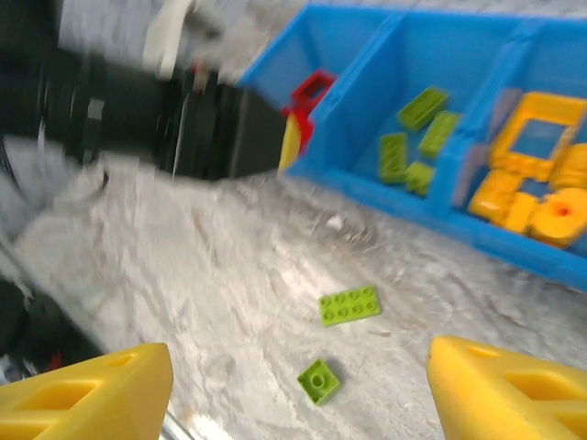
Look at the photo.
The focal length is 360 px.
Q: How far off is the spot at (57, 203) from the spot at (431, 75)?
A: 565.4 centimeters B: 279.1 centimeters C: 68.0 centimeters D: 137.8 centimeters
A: C
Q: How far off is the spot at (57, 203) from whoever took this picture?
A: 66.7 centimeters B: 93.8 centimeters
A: A
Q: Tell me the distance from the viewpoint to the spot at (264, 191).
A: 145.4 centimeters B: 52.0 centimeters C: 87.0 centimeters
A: B
